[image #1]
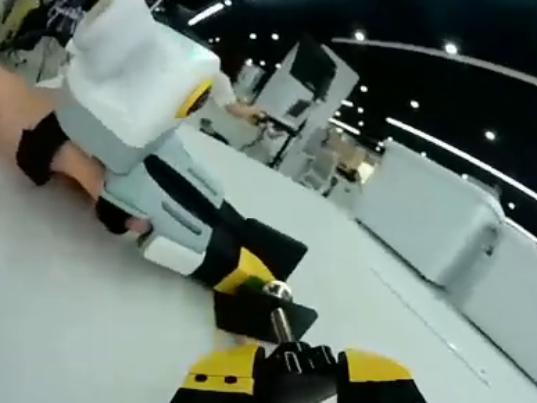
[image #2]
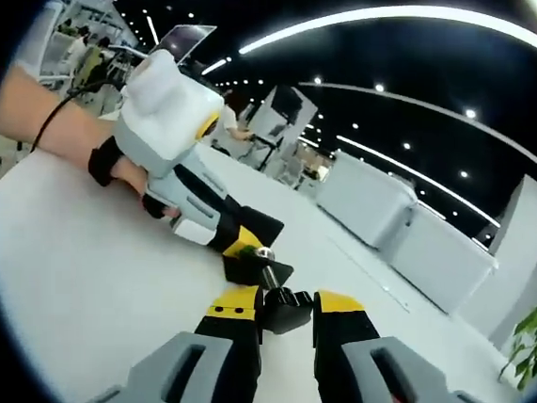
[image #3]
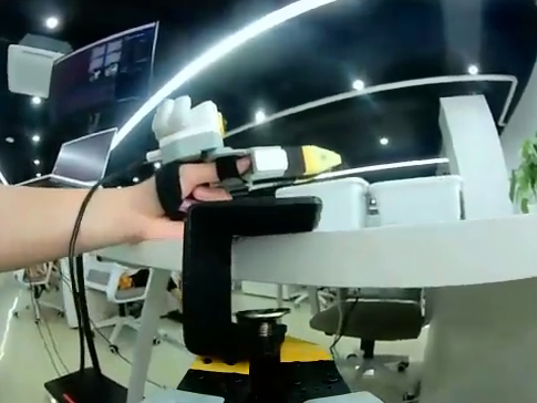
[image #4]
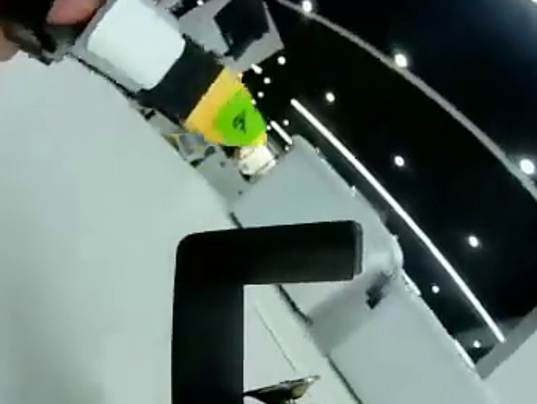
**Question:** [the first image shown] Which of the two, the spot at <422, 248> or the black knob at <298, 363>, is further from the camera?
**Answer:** spot at <422, 248>

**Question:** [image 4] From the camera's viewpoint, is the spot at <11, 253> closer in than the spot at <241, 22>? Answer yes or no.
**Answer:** yes

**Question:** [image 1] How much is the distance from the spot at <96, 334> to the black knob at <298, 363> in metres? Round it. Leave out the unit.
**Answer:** 0.09

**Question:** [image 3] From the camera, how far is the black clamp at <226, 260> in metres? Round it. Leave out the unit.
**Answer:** 0.10

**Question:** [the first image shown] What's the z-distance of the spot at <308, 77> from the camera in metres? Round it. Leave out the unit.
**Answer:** 1.97

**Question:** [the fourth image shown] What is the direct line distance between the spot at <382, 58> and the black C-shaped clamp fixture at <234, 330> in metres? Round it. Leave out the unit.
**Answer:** 3.72

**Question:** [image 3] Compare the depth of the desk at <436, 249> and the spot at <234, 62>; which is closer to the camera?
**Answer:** desk at <436, 249>

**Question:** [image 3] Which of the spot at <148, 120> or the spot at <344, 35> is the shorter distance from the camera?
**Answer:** spot at <344, 35>

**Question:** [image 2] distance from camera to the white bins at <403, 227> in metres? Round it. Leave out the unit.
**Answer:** 0.63

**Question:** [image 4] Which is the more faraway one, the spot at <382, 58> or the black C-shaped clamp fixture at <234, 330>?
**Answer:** spot at <382, 58>

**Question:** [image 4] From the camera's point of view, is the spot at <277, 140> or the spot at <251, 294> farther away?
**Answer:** spot at <277, 140>

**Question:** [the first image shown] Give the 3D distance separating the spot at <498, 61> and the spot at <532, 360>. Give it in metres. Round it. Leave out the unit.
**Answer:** 3.28

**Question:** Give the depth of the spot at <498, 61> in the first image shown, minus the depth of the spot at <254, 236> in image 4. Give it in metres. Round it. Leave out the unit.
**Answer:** 2.10

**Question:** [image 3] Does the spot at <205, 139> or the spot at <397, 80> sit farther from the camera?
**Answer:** spot at <397, 80>

